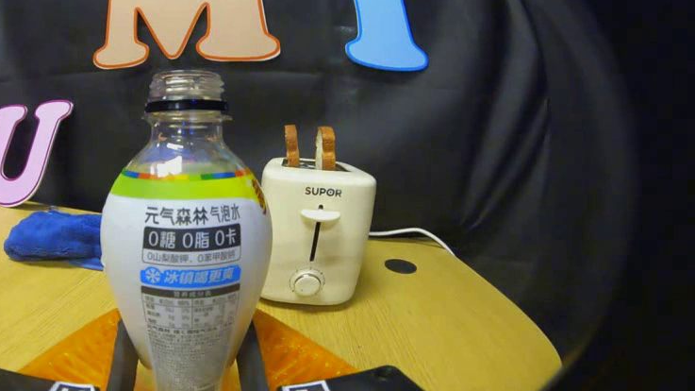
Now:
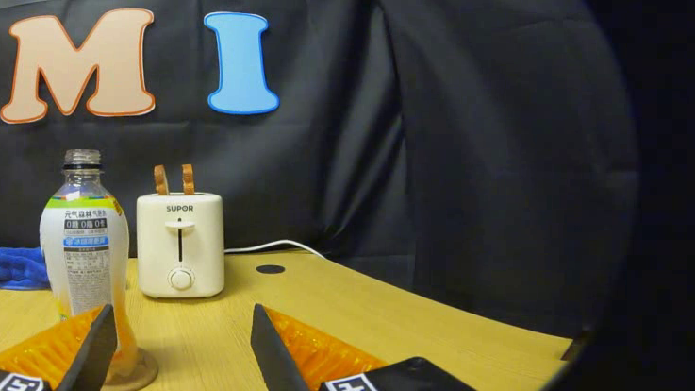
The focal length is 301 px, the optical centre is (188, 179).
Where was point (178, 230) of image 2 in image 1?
[317, 223]
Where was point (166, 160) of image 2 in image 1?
[295, 116]
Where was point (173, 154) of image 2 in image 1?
[302, 109]
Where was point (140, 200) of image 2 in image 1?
[270, 173]
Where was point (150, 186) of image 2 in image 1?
[278, 150]
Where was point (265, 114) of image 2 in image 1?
[413, 73]
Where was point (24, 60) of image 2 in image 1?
[119, 1]
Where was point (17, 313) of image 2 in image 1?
[91, 300]
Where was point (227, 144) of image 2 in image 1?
[368, 103]
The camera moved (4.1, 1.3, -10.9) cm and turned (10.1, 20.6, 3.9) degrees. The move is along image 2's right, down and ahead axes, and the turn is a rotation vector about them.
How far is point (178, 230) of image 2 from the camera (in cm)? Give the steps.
Same point in image 1: (317, 223)
Lens distortion: too large to triangulate
Depth ≈ 40.8 cm
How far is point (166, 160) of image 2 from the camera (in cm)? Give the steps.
Same point in image 1: (295, 116)
Lens distortion: too large to triangulate
Depth ≈ 67.8 cm
